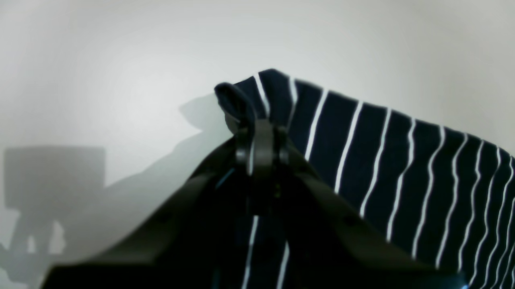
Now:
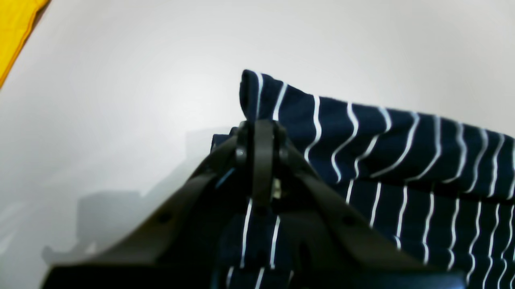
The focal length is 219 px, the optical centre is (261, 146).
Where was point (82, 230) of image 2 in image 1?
out of view
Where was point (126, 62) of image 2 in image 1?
out of view
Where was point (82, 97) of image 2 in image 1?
out of view
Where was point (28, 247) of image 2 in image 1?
out of view
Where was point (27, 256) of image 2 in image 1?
out of view
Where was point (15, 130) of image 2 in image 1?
out of view
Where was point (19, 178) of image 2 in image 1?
out of view
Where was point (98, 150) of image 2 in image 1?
out of view
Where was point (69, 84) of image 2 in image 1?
out of view
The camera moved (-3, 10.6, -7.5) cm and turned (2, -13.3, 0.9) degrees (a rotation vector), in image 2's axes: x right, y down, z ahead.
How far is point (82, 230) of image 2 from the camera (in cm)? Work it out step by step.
Same point in image 1: out of view, so can't triangulate
Depth ≈ 19.0 cm
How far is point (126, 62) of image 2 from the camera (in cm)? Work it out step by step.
Same point in image 1: out of view, so can't triangulate
Depth ≈ 20.2 cm
